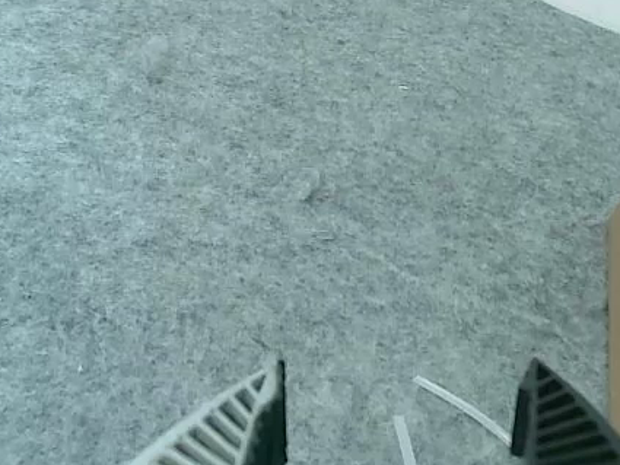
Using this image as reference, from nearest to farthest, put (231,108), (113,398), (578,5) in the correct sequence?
(113,398) → (231,108) → (578,5)

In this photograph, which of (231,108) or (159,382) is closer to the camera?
(159,382)

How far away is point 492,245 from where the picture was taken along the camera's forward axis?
27.7cm

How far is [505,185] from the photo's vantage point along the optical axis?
308mm

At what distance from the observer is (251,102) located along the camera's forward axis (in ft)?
1.046

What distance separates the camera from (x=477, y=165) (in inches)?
12.44

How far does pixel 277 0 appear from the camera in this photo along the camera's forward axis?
0.382m

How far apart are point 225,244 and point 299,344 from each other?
0.171 feet

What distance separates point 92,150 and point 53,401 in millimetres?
114

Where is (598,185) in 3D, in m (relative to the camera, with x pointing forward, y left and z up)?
(0.324, -0.145, 0.024)

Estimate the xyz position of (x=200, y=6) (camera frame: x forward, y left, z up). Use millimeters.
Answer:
(370, 58, 121)

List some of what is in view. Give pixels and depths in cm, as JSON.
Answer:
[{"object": "table", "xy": [117, 140], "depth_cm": 29.3}]

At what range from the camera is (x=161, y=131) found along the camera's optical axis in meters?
0.300

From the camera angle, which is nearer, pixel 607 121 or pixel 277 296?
pixel 277 296

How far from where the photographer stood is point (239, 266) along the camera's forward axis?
25.4 centimetres

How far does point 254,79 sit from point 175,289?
0.429 ft

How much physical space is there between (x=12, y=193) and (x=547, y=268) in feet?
0.717

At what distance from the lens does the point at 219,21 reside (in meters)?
0.362
